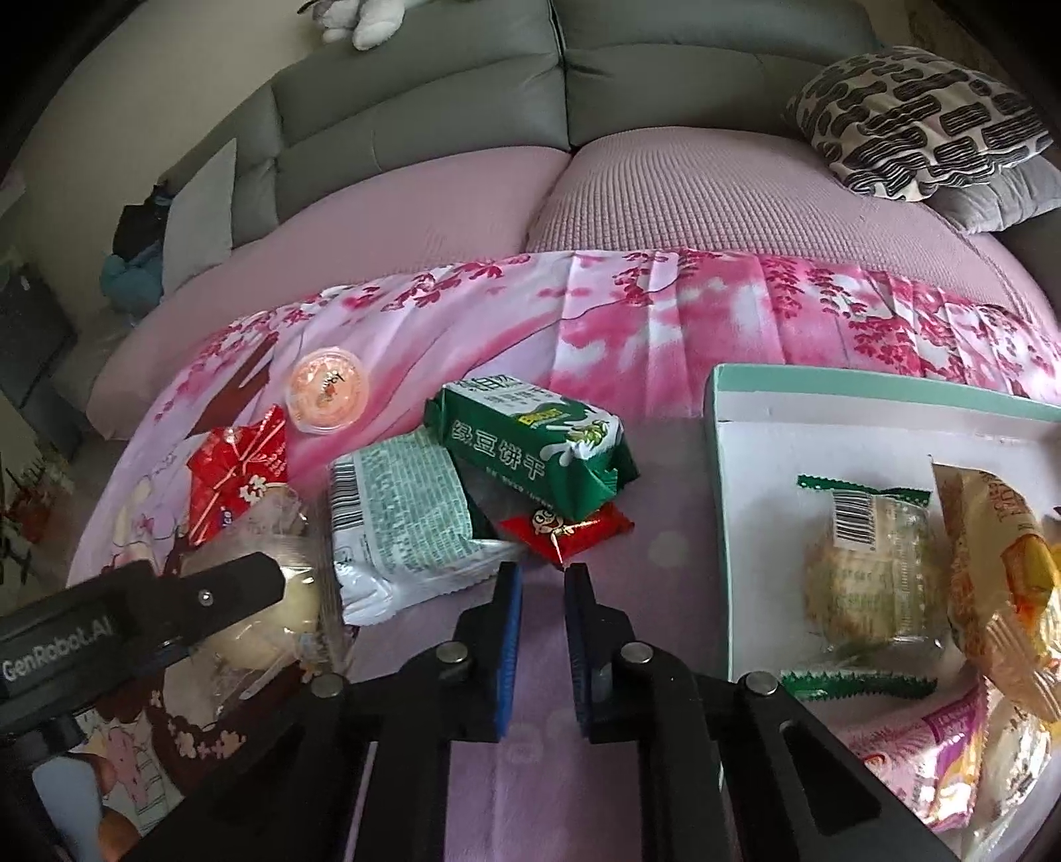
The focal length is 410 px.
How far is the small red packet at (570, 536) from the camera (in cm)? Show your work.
Actual size ≈ 3.8 cm
Edges: (516, 540), (625, 533)
Size in pixels = √((625 − 516)² + (540 − 533)²) = 109 px
Depth = focal length × actual size ÷ size in pixels = 410 × 3.8 ÷ 109 = 14.3 cm
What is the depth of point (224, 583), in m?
0.093
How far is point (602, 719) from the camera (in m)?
0.063
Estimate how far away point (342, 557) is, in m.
0.125
